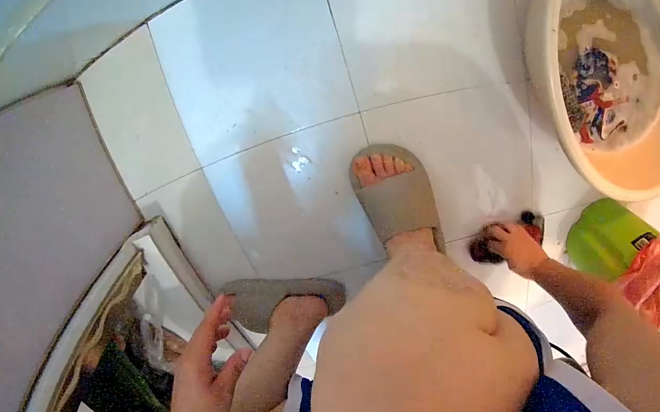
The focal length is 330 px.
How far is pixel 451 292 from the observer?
0.209m

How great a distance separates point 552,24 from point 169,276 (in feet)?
2.444

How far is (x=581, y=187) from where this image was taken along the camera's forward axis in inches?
22.33

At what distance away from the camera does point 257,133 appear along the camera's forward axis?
551 mm

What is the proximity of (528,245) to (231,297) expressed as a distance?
613 mm

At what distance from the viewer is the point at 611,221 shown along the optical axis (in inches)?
20.26

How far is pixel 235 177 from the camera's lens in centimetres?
59.2

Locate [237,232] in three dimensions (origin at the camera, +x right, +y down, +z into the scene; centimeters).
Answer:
(-18.8, 4.9, 63.6)

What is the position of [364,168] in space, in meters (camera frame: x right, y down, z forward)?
(0.056, -0.062, 0.533)

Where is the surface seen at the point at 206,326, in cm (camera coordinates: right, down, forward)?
(-13.7, 12.3, 31.2)

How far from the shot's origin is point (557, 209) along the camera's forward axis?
58.2 cm

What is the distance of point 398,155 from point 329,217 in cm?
17.5

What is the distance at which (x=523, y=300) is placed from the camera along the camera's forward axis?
0.718 m

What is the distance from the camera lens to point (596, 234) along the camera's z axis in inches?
20.84

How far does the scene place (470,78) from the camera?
49.3cm
